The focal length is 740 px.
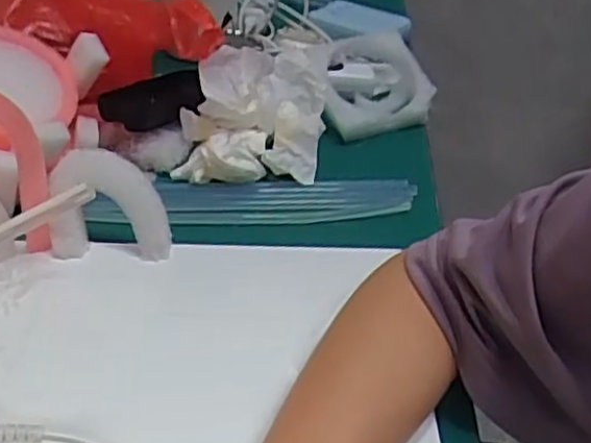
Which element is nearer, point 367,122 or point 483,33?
point 367,122

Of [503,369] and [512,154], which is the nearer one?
[503,369]

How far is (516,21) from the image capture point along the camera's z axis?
127.9cm

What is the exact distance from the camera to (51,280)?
1.496 feet

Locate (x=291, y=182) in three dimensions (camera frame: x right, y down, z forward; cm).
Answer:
(-0.3, -2.9, 54.9)

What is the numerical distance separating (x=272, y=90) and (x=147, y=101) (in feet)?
0.333

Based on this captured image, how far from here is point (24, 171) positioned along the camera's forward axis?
43.7 centimetres

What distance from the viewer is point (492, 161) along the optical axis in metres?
1.405

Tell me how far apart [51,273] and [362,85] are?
1.087 feet

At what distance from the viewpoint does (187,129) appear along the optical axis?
57.1cm

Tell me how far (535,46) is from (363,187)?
906mm

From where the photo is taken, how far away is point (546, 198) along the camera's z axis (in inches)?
13.49

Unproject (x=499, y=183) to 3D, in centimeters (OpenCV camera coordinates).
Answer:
(38.1, -7.1, 140.7)

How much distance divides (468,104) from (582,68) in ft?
0.803

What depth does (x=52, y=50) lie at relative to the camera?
1.818ft

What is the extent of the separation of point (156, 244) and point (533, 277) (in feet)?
0.780

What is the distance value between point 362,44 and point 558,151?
77.4cm

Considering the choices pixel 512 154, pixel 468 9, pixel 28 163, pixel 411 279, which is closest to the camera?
pixel 411 279

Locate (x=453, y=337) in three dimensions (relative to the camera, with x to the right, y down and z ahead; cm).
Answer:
(7.7, 5.6, 36.6)

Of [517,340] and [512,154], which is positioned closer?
[517,340]

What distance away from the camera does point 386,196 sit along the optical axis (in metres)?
0.544

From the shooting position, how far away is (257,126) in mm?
574

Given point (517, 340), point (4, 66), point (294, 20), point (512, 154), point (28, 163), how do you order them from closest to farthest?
point (517, 340)
point (28, 163)
point (4, 66)
point (294, 20)
point (512, 154)
